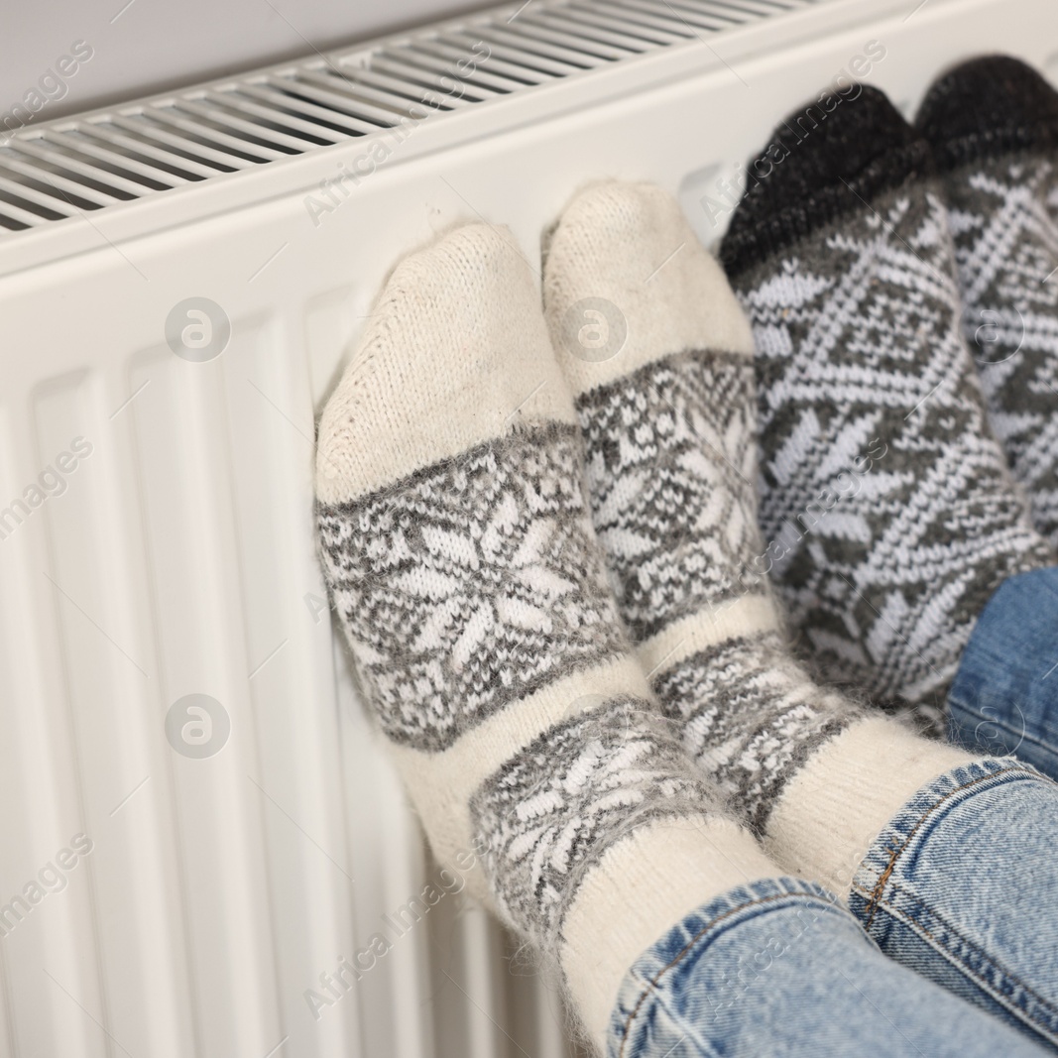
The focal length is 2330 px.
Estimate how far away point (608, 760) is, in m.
0.809
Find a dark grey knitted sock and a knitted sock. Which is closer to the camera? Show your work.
Dark grey knitted sock: pixel (869, 404), depth ~ 95.2 cm
Knitted sock: pixel (507, 626), depth ~ 83.5 cm
Depths: 83.5 < 95.2
Closer to the camera: knitted sock
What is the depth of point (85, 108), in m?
0.813
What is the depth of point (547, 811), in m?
0.804
